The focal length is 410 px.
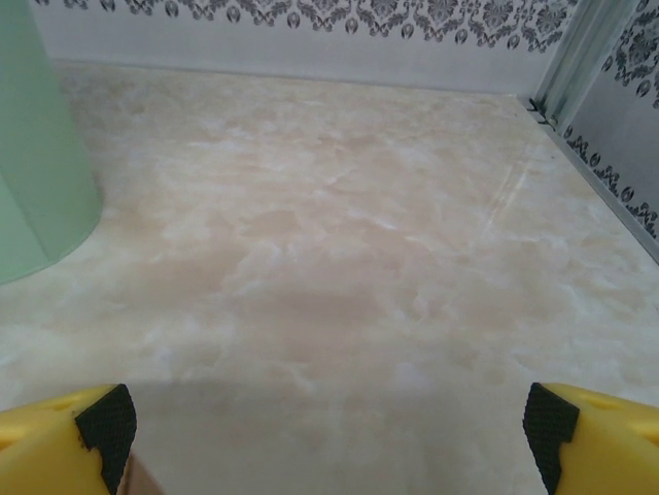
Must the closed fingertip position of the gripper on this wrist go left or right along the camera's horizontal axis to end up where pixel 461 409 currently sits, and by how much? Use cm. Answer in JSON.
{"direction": "right", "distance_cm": 5.9}

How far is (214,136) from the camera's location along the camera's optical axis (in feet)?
1.04

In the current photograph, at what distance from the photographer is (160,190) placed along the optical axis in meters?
0.26

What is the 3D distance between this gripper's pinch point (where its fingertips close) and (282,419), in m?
0.09

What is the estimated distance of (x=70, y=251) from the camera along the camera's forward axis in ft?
0.72

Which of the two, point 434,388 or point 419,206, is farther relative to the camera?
point 419,206

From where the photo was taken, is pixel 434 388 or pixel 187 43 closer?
pixel 434 388

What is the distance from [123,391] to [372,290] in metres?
0.15

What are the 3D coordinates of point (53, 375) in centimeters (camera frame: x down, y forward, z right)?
(5.3, 17.2, -11.9)

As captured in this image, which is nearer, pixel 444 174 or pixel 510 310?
pixel 510 310

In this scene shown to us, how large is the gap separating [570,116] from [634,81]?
77mm

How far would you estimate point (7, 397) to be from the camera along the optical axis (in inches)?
6.44

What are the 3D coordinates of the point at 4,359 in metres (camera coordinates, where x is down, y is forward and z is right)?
(0.047, 0.174, -0.141)

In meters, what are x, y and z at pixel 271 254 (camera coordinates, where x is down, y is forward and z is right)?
(0.001, 0.235, -0.034)

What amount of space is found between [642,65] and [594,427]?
44.3 centimetres

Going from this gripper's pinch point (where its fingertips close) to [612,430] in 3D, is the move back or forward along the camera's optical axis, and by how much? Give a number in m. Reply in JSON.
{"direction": "back", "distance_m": 0.025}

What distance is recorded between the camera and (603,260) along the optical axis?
0.26 m

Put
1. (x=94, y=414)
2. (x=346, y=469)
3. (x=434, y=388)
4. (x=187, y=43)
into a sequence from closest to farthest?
(x=94, y=414)
(x=346, y=469)
(x=434, y=388)
(x=187, y=43)

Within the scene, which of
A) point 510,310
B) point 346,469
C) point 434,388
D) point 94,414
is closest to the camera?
point 94,414

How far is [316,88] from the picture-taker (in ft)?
1.29

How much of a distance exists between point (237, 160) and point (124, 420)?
0.762 ft

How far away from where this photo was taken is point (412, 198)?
286 mm

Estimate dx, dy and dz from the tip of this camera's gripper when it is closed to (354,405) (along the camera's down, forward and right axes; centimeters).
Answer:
(3.2, 8.4, 1.0)

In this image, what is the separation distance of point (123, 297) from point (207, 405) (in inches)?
2.95

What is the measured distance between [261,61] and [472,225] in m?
0.30

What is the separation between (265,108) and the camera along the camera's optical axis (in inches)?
14.00

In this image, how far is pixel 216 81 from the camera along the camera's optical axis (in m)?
0.38
